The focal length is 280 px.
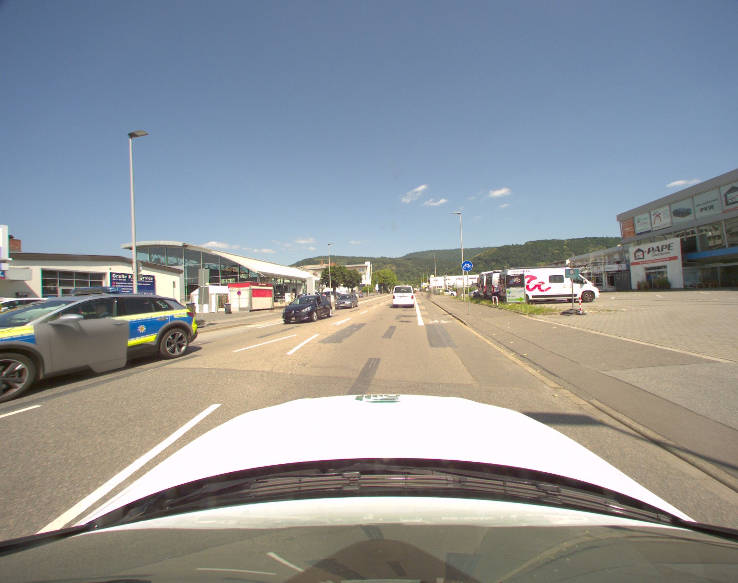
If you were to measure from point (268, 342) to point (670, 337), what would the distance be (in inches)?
419

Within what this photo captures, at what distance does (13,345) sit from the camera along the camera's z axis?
423cm

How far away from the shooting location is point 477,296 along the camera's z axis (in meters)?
27.1

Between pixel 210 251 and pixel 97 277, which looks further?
pixel 210 251

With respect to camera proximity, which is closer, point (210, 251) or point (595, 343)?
point (595, 343)

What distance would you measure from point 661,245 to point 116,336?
4758 cm

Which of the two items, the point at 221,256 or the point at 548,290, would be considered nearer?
the point at 548,290

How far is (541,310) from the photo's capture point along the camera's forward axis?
1305cm

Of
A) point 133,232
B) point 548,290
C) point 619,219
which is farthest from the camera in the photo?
point 619,219

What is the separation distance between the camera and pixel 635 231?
3899cm

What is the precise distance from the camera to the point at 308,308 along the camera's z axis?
14713 millimetres

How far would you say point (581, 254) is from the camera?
51.5 m

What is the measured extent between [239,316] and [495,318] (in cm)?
1900

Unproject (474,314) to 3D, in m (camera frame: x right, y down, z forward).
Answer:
(5.48, 1.36, 15.14)

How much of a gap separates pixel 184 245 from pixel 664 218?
62601 mm

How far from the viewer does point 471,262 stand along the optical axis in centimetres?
1570

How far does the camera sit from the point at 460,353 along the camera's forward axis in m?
6.96

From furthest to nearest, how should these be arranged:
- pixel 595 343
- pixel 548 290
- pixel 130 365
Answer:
pixel 548 290, pixel 595 343, pixel 130 365

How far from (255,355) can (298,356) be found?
1.10 meters

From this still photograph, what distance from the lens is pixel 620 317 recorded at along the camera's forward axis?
10223 mm

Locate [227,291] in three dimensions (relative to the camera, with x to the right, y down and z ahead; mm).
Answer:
(-14109, 122, 26556)

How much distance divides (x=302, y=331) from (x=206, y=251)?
3727 cm

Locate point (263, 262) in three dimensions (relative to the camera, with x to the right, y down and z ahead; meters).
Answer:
(-20.67, -5.06, 51.48)
